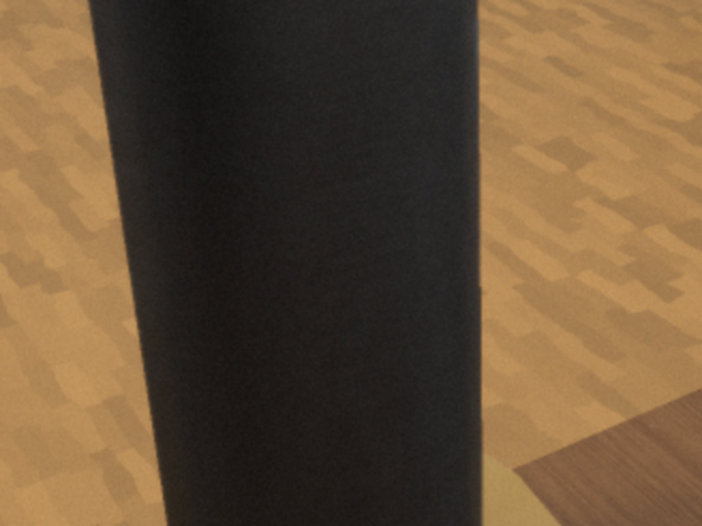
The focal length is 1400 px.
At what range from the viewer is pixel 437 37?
9.39 inches

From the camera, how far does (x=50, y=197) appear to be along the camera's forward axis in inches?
91.11

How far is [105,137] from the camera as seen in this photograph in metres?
2.490

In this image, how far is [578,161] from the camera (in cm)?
237.7

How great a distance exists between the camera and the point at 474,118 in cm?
26.3

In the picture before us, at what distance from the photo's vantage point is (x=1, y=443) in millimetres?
1785
